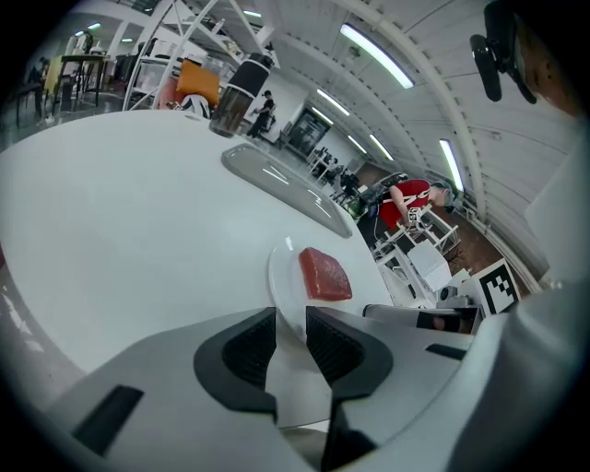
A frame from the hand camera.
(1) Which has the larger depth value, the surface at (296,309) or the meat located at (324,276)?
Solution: the meat located at (324,276)
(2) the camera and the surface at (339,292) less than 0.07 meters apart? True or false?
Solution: false
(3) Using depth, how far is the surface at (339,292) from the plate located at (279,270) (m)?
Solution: 0.073 meters
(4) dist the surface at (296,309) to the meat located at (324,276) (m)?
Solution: 0.050 meters
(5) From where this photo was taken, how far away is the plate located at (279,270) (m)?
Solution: 0.138 meters
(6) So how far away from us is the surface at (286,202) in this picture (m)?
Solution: 0.260 meters
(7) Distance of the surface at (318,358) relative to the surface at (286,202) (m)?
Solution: 0.239 meters
